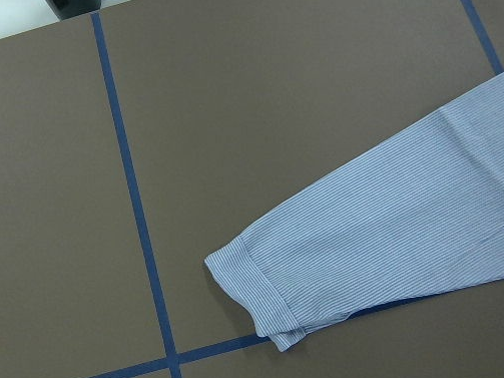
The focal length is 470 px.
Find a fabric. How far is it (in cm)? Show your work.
Position in the image: (422, 217)
Opposite edges: (362, 154), (440, 292)
Size in the image = √((440 − 362)² + (292 − 154)²) = 159 px
Real size ≈ 15.1 cm
Distance = focal length × real size / size in the image = 470 × 15.1 / 159 = 44.6 cm
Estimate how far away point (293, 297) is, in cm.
44.1
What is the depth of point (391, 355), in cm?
43.4
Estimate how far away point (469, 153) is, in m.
0.467
